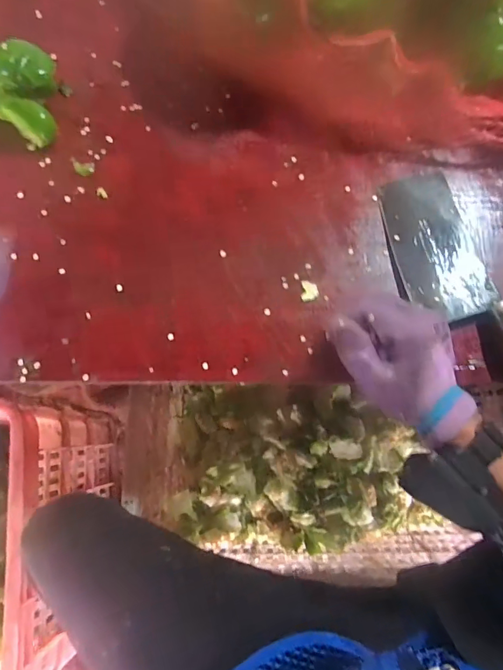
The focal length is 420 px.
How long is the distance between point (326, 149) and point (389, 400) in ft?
0.86

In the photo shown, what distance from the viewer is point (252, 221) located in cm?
39.8

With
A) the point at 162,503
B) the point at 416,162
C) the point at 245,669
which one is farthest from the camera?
the point at 162,503

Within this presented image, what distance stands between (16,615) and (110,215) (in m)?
0.41

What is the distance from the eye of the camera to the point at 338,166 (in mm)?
412

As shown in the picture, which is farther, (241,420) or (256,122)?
(241,420)

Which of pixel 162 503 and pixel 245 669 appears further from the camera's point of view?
pixel 162 503

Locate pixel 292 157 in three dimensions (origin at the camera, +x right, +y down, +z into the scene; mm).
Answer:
(43, -175, 416)

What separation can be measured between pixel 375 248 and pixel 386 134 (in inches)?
5.16

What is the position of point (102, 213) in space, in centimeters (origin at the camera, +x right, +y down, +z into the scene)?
(-13.2, -11.1, 40.6)

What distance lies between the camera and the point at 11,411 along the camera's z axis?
50.3cm

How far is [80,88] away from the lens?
45.1 centimetres

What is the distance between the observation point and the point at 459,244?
369 millimetres

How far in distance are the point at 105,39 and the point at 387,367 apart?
1.485ft

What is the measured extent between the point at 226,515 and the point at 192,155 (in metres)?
0.46

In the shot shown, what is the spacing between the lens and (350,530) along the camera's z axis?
56.5 centimetres

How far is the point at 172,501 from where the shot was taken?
0.59m

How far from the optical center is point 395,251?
37.8 cm

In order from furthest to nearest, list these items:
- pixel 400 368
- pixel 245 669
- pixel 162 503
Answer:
pixel 162 503 → pixel 245 669 → pixel 400 368

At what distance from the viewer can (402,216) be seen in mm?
386

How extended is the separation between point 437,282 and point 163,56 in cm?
36.9

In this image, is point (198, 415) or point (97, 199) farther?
point (198, 415)

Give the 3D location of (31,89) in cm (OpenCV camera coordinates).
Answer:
(-20.0, -22.8, 42.2)
